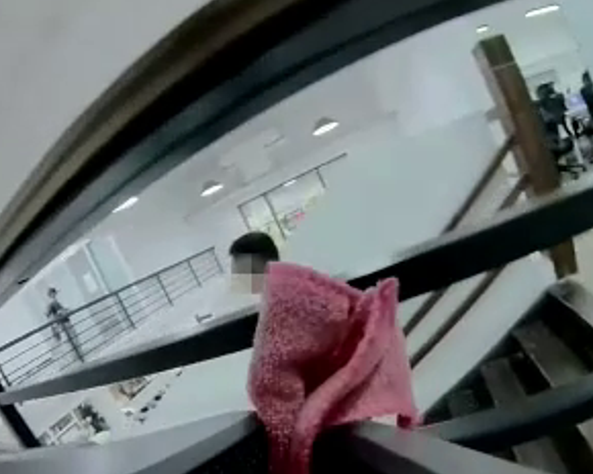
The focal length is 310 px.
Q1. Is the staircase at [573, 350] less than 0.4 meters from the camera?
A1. no

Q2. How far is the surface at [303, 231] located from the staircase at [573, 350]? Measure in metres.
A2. roughly 1.42 meters

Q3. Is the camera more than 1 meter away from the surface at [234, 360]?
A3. yes

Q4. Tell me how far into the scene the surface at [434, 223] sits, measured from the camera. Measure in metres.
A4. roughly 1.47 meters

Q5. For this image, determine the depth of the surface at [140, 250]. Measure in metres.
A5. roughly 6.02 meters

